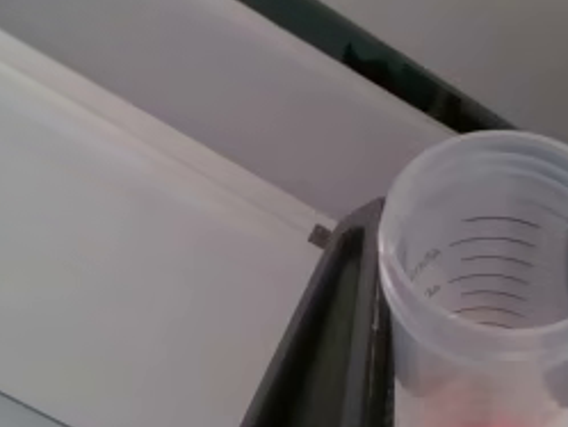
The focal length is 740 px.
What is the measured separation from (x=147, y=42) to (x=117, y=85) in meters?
0.073

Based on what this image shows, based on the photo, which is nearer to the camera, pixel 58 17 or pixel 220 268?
pixel 220 268

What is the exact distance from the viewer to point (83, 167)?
2.785ft

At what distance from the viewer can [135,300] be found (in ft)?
3.017

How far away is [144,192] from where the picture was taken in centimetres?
84.4

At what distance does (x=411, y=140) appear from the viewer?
1019mm

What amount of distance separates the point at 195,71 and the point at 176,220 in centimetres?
27.5

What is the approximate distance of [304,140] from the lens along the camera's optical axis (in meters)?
1.041

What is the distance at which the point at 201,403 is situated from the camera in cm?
98.9

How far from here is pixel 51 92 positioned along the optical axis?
0.822 metres

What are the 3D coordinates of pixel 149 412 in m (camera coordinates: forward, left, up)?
(1.024, 0.177, -0.269)

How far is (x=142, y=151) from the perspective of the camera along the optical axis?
2.724ft

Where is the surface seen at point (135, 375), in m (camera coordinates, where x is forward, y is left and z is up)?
(0.993, 0.188, -0.212)

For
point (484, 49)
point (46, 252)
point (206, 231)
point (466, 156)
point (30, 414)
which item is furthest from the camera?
point (484, 49)

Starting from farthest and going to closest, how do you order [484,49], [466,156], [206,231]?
[484,49]
[206,231]
[466,156]

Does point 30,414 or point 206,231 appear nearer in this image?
point 206,231

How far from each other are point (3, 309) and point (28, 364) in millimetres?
92

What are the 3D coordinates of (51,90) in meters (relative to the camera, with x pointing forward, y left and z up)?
(0.822, 0.235, 0.126)

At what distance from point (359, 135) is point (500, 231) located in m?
0.926

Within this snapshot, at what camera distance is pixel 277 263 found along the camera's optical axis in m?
0.839

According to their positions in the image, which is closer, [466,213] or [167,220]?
[466,213]

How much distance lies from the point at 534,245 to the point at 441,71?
138.8cm

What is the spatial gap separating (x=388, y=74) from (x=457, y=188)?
1403 mm
